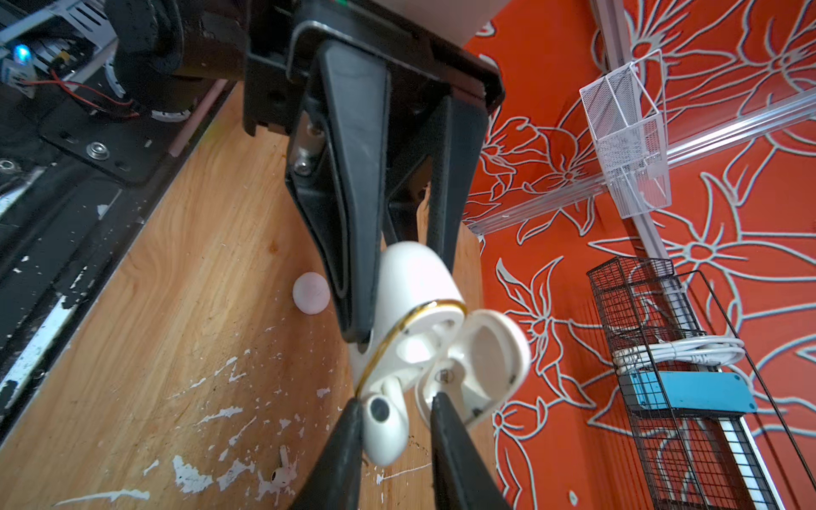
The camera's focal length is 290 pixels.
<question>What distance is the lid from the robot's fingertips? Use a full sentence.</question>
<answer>Distance from the claw tips to the lid is estimated at 3.2 centimeters.</answer>
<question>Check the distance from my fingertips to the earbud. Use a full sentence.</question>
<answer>The gap between the jaw tips and the earbud is about 1.2 centimeters.</answer>
